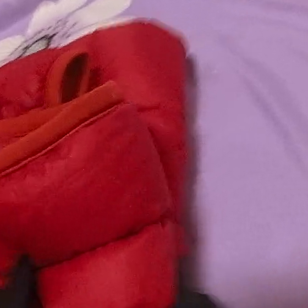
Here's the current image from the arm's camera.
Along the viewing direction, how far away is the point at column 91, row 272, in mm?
Roughly 97 millimeters from the viewpoint.
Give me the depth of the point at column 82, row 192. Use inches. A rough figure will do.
I'd say 4 inches.
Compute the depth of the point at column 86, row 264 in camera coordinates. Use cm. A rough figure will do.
Roughly 10 centimeters from the viewpoint.
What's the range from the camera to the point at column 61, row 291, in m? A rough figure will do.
0.09 meters or so.
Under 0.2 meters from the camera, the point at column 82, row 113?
Yes.
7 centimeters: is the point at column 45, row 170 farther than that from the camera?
Yes.
